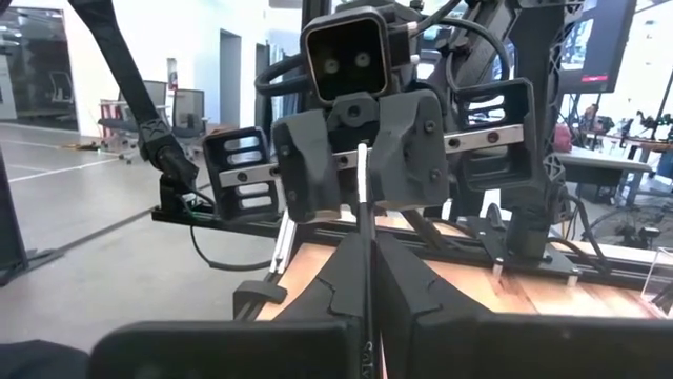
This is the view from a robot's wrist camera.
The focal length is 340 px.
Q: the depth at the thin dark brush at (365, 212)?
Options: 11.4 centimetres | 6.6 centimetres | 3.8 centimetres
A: 11.4 centimetres
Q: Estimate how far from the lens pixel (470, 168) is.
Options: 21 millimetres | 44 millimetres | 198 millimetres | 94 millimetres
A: 198 millimetres
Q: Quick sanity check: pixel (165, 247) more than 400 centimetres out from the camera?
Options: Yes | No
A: No
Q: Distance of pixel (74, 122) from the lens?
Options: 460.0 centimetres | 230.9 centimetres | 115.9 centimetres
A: 460.0 centimetres
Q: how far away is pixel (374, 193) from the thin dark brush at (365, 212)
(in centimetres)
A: 1.5 centimetres
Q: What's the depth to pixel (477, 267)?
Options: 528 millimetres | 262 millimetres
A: 528 millimetres
